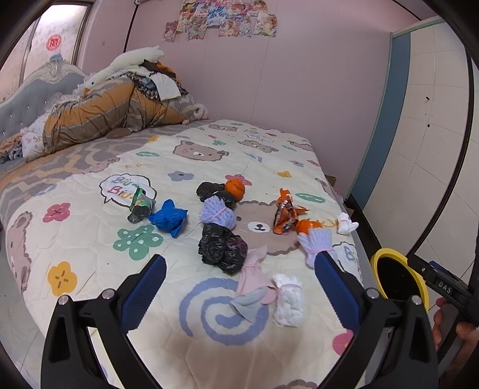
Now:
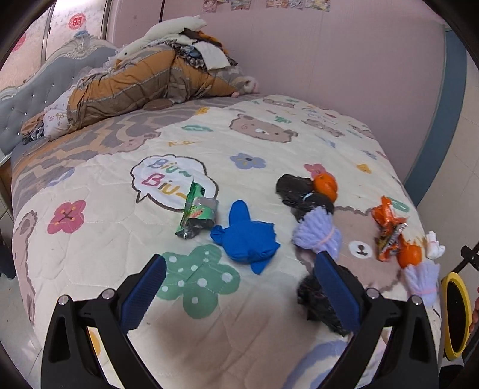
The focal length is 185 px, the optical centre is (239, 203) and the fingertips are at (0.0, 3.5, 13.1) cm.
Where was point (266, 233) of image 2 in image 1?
[179, 212]
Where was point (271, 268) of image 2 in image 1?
[184, 235]
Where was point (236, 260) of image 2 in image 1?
[161, 230]
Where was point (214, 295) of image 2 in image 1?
[147, 247]
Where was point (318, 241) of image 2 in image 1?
[212, 216]
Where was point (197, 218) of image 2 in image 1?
[139, 205]
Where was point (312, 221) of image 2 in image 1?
[209, 205]
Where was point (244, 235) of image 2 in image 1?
[164, 213]
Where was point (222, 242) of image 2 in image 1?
[153, 220]
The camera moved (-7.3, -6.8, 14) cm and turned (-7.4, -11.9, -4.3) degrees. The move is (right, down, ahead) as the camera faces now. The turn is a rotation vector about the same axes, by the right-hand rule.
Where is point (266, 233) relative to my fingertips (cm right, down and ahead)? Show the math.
In image 1: (179, 212)
Lens distortion: small
With the camera's turn undone = (179, 212) rotated by (7.4, 11.9, 4.3) degrees = (220, 185)
Shift in y = 185 - 233 = -48 px
Pixels from centre = 185 - 203 = -18 px
Depth = (focal length * move down - pixels from centre * move ahead) / shift = (185 * (-6.8) - (-18) * 14) / (-48) = (-1258 - (-252)) / (-48) = -1006 / (-48) = 21.0 cm
Right of the camera = (x - centre x) * depth / focal length = (266 - 239) * 21.0 / 185 = 3.1 cm
Down from the camera = (y - centre y) * depth / focal length = (233 - 203) * 21.0 / 185 = 3.4 cm
From the fingertips = (right, down, depth) - fingertips = (3.1, 3.4, 21.0) - (0.0, 3.5, 13.1) = (3.1, -0.1, 7.9) cm
Between the fingers? no
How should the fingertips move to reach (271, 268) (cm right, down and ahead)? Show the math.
In image 1: (184, 235)
Lens distortion: small
With the camera's turn undone = (184, 235) rotated by (7.4, 11.9, 4.3) degrees = (223, 207)
Shift in y = 207 - 268 = -61 px
Pixels from centre = 207 - 203 = 4 px
Depth = (focal length * move down - pixels from centre * move ahead) / shift = (185 * (-6.8) - 4 * 14) / (-61) = (-1258 - 56) / (-61) = -1314 / (-61) = 21.5 cm
Right of the camera ≈ 4.0 cm
Down from the camera ≈ 8.0 cm
From the fingertips = (right, down, depth) - fingertips = (4.0, 8.0, 21.5) - (0.0, 3.5, 13.1) = (4.0, 4.5, 8.4) cm
Between the fingers? no
